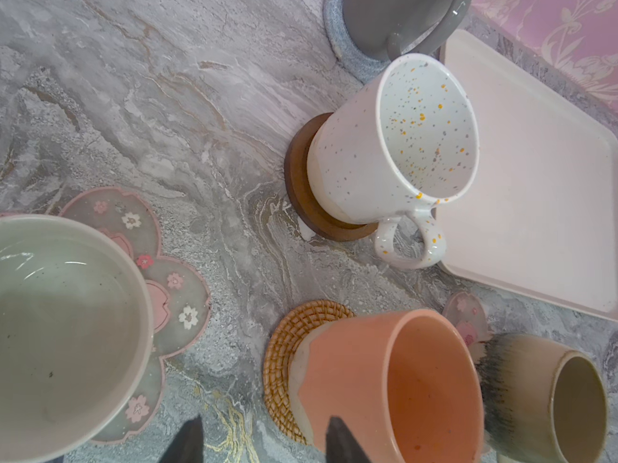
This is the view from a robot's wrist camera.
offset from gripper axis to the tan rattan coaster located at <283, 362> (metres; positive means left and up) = (-0.017, -0.097)
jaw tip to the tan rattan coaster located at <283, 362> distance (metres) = 0.160
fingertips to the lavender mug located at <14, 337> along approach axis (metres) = 0.090
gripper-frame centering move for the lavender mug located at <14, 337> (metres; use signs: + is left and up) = (0.147, -0.040)
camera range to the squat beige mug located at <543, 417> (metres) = 0.236
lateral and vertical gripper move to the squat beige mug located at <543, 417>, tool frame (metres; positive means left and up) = (-0.207, -0.120)
